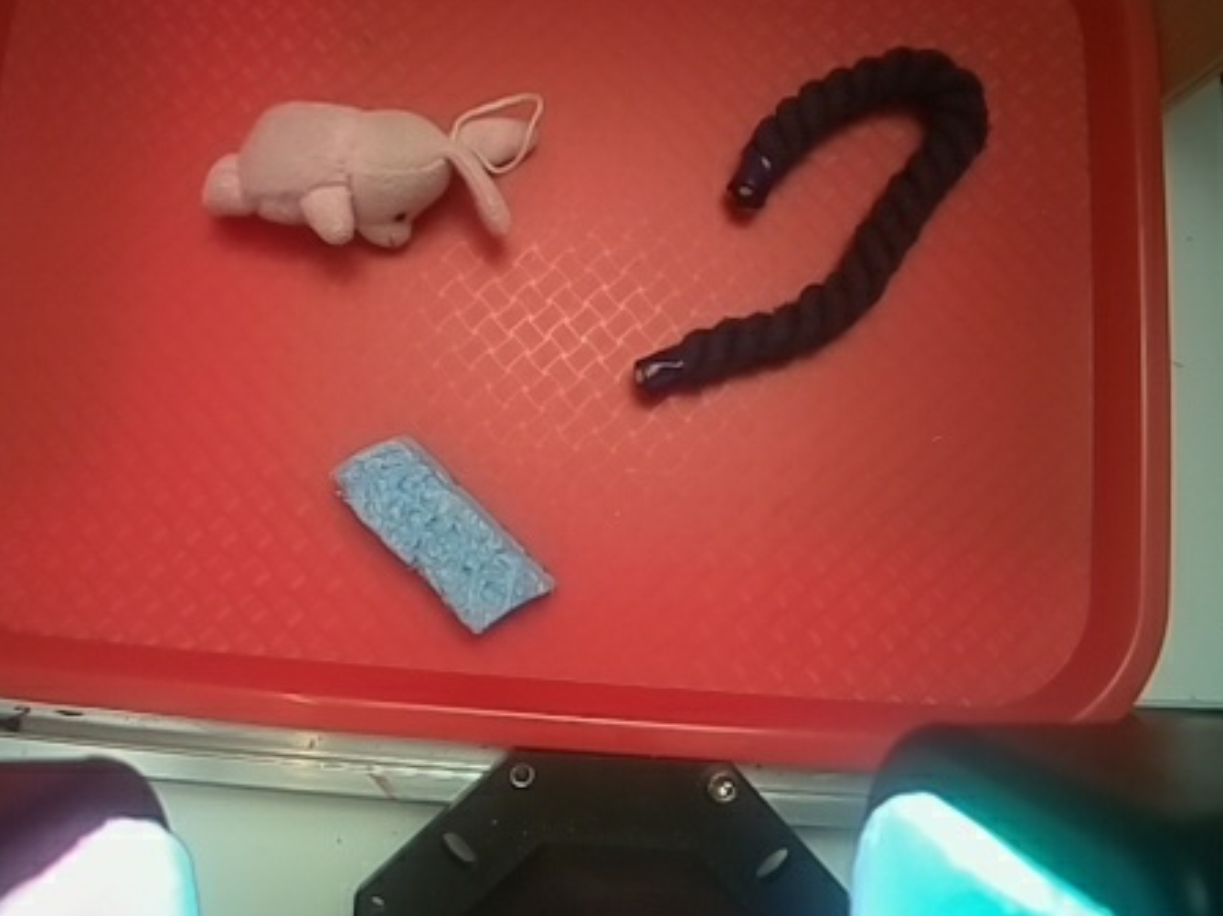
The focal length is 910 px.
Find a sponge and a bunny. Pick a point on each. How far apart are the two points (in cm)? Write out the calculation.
Sponge: at (448, 536), depth ≈ 27.7 cm
Bunny: at (352, 174), depth ≈ 26.8 cm
Offset in the image plane ≈ 11.2 cm
Depth offset = 27.7 - 26.8 = 0.9 cm
Straight-line distance = √(offset in the image plane² + depth offset²) = √(11.2² + 0.9²) = 11.2 cm
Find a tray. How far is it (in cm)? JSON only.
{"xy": [1139, 357], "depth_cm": 27.8}
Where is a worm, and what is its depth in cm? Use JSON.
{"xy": [906, 209], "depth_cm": 29.0}
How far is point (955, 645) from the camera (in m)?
0.283
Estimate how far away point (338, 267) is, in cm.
30.1
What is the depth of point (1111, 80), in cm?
29.1
